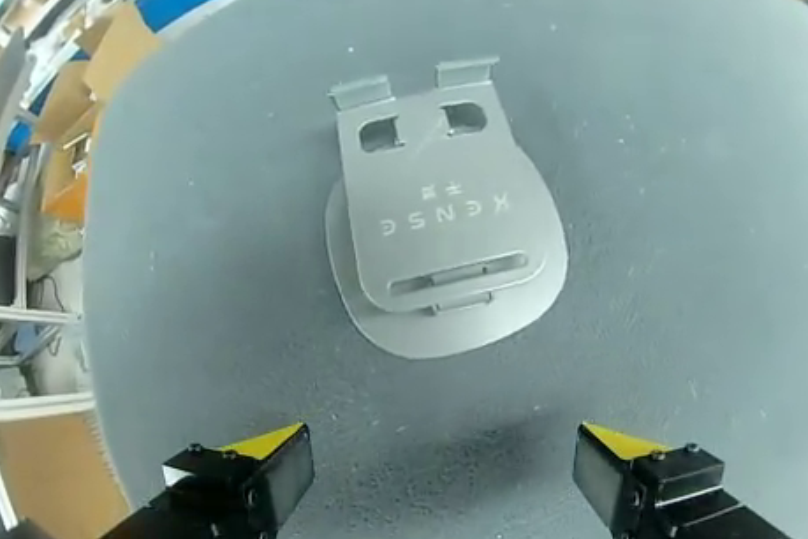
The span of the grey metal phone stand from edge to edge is 87mm.
